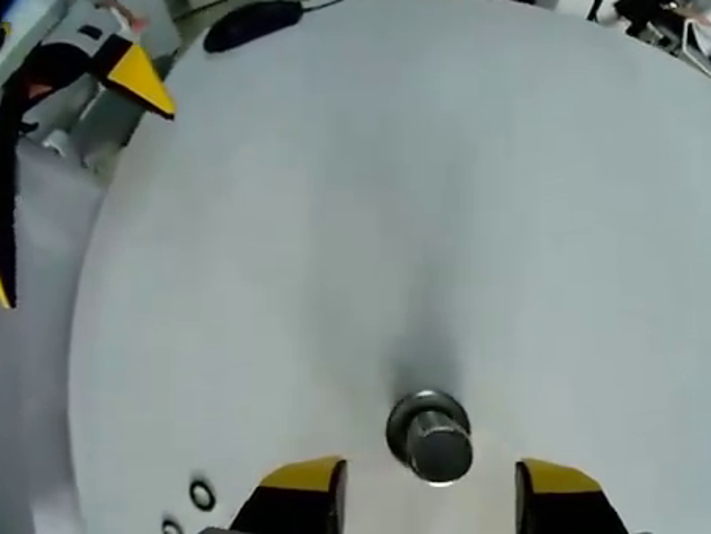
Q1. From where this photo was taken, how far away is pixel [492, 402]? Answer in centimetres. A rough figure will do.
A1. Around 14 centimetres.

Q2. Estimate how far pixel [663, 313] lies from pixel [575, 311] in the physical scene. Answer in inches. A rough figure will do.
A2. Around 3 inches.

